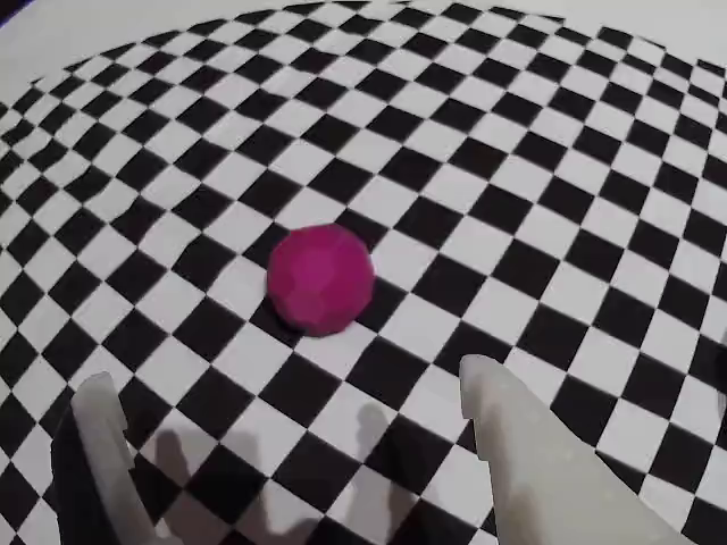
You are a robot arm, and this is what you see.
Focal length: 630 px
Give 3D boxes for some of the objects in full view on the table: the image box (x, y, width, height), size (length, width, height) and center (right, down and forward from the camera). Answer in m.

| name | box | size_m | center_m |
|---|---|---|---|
| magenta faceted ball | [267, 224, 108, 112] | [0.032, 0.026, 0.033] | [-0.013, 0.006, 0.196] |

